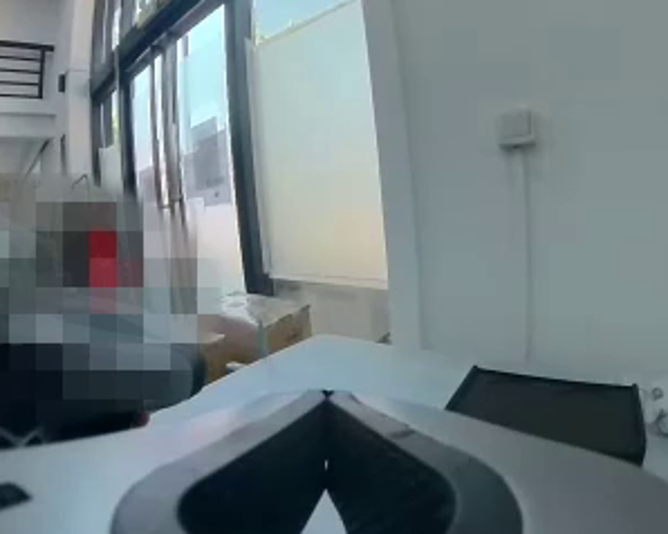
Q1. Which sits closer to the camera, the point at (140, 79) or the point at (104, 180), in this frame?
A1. The point at (140, 79).

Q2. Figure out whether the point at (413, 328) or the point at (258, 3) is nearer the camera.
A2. The point at (413, 328).

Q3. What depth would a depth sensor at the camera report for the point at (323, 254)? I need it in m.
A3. 1.57 metres.

